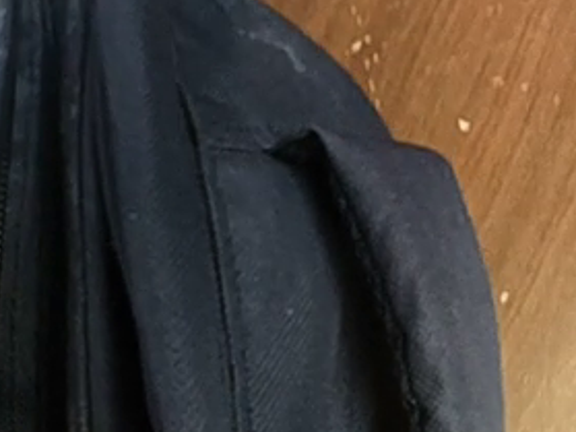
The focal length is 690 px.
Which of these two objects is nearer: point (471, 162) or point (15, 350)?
point (15, 350)

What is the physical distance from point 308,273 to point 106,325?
0.123 ft

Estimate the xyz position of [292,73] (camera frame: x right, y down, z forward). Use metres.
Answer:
(0.001, -0.032, 0.152)

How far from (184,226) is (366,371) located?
0.145 feet

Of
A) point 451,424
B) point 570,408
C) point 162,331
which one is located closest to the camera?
point 162,331

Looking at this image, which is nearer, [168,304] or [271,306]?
[168,304]

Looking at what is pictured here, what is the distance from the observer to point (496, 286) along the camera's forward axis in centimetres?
21.4

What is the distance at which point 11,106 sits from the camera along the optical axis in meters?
0.117

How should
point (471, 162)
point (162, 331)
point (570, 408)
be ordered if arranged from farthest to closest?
point (471, 162)
point (570, 408)
point (162, 331)

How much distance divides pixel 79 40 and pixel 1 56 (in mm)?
16

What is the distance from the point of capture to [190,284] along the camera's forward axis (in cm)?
9.6

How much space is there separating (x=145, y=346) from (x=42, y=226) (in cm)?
3.7

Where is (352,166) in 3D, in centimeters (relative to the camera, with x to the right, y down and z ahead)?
(1.2, -0.9, 13.1)

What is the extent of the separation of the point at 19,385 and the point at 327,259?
0.059 meters

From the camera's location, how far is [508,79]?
239mm

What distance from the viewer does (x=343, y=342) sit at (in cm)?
12.1

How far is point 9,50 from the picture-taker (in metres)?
0.118

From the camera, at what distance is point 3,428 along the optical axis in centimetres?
10.6

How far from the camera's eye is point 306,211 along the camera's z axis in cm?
13.0

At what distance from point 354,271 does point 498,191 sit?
0.114 m

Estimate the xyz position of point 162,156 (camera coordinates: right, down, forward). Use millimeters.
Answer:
(-19, -9, 104)

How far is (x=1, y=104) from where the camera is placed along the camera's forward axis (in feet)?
0.376

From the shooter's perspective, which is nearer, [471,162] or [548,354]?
[548,354]
